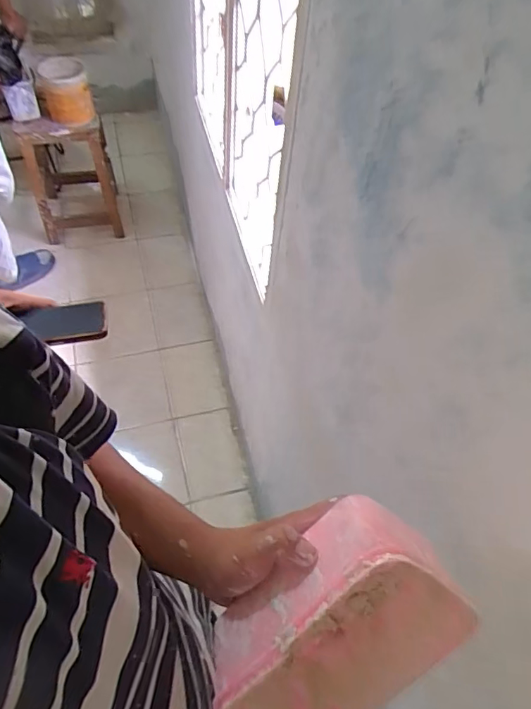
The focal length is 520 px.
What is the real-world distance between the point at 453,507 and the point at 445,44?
0.379m

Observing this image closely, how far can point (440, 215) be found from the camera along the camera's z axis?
0.427 metres

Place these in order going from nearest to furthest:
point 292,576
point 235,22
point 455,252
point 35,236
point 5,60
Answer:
point 292,576, point 455,252, point 235,22, point 5,60, point 35,236

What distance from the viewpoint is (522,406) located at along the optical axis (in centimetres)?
37.0

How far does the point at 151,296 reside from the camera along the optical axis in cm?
203.1

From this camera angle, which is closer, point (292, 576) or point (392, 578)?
point (292, 576)

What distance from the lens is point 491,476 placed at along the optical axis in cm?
41.9

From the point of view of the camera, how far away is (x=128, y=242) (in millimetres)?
2107

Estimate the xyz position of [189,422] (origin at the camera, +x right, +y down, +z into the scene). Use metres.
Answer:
(-0.258, 0.232, 1.765)

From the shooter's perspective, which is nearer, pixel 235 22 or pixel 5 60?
pixel 235 22

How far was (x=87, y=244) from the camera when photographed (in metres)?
2.086

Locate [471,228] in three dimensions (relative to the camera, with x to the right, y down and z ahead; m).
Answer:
(0.155, -0.095, 0.389)

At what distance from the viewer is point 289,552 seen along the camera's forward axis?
36.9 cm

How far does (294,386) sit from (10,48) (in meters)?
1.370

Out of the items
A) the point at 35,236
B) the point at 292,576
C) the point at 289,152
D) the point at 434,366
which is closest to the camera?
the point at 292,576

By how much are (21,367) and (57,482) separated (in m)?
0.068

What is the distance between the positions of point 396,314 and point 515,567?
0.249 meters

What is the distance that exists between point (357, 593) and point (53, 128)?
5.836 ft

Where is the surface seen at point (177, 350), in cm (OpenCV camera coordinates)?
(-32.4, -1.4, 189.4)

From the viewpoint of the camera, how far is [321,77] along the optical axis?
24.17 inches

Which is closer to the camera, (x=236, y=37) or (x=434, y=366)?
(x=434, y=366)

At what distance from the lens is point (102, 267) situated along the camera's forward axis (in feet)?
6.825

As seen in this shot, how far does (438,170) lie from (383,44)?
5.39 inches
